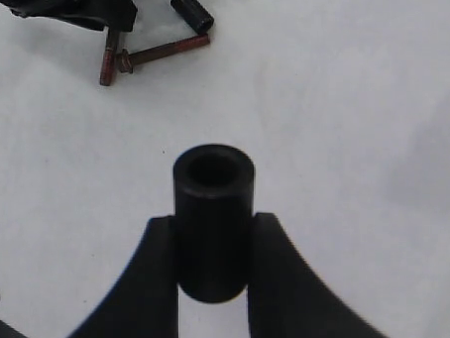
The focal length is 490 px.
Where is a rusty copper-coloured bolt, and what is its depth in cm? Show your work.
Location: (126, 60)
Edge pixels: (117, 63), (201, 47)
Apparent size = √((201 − 117)² + (63 − 47)²) = 86 px
Actual size ≈ 6.7 cm
Depth = focal length × actual size ÷ apparent size = 490 × 6.7 ÷ 86 = 38.2 cm
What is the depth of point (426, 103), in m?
0.341
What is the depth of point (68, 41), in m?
0.407
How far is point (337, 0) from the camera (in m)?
0.370
